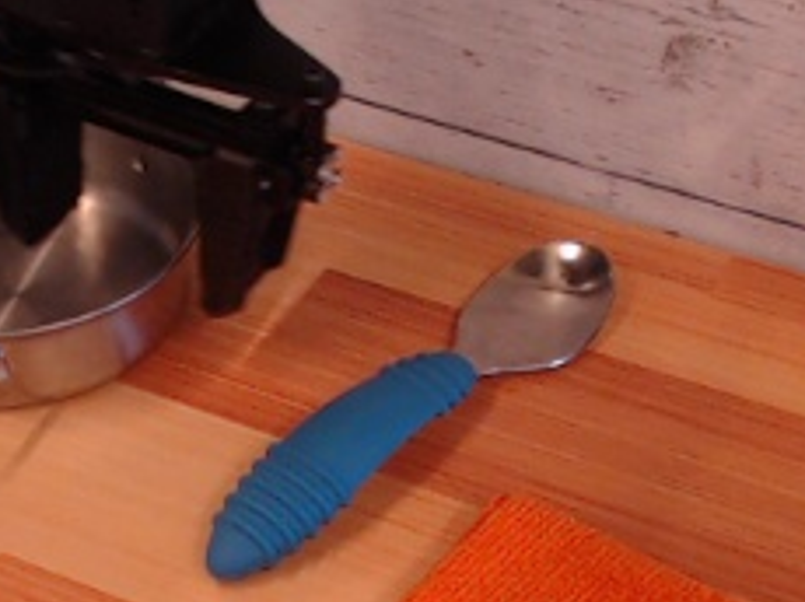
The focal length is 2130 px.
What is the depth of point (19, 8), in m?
0.473
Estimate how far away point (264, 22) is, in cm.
47.1
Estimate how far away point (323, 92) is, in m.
0.454
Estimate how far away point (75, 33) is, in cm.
46.5
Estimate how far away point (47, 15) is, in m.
0.471
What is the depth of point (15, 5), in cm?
47.4
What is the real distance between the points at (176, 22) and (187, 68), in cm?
1.0
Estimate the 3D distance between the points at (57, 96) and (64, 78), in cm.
0.6
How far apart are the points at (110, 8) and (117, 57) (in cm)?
1.1
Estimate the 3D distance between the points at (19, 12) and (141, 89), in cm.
3.2
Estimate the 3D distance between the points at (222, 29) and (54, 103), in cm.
4.8
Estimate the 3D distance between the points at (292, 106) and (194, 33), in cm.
3.1
